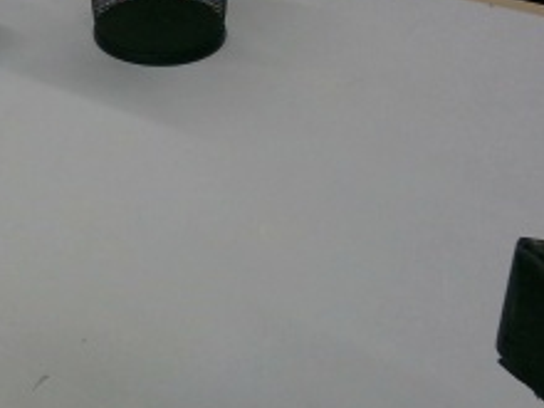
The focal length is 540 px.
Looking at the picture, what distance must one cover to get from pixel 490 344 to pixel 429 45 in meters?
0.220

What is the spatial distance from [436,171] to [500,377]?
10.7 cm

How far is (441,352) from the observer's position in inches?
7.72

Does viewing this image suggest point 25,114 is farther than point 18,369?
Yes

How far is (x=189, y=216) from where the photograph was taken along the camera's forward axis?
0.743 ft

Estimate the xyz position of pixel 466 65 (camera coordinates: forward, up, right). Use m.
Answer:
(0.347, 0.083, 0.114)

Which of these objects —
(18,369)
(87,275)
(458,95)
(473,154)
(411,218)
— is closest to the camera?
(18,369)

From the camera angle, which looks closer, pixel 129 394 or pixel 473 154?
pixel 129 394

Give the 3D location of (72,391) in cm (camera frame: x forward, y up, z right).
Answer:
(16.3, -6.0, -6.4)

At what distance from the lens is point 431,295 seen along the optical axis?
0.704ft

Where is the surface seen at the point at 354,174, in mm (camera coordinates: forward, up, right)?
(260, 14, 37)

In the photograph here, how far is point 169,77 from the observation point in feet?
0.989

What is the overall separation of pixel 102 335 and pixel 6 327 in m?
0.034

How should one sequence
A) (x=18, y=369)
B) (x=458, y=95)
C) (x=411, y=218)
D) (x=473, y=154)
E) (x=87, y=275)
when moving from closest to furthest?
(x=18, y=369) < (x=87, y=275) < (x=411, y=218) < (x=473, y=154) < (x=458, y=95)

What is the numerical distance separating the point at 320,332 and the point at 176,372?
0.174 feet

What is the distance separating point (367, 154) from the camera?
0.273 m

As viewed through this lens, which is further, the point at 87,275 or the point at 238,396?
the point at 87,275

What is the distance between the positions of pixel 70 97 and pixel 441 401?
0.224 metres

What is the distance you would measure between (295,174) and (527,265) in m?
0.173

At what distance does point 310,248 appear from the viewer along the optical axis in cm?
22.3

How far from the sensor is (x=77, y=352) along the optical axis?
0.173m

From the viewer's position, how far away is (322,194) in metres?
0.248

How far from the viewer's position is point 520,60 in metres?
0.359
